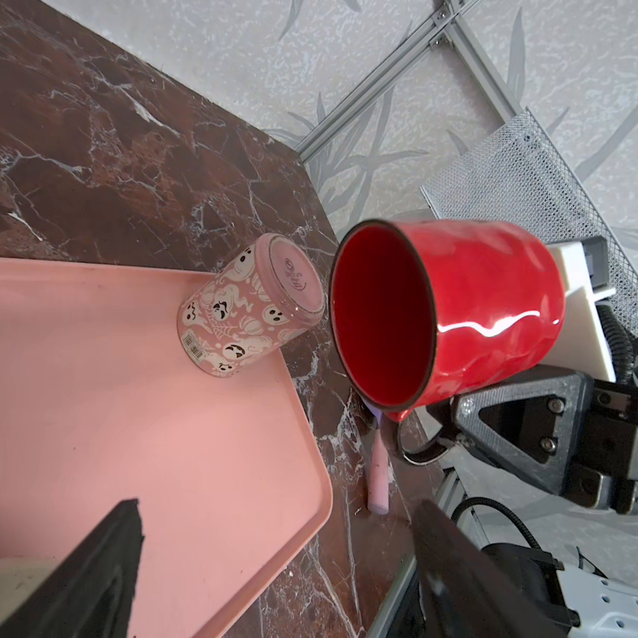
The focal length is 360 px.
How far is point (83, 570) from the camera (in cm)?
6.9
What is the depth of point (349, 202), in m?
0.82
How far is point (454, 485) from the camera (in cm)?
67.2
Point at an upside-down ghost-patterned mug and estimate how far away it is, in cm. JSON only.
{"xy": [252, 309], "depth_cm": 28.7}
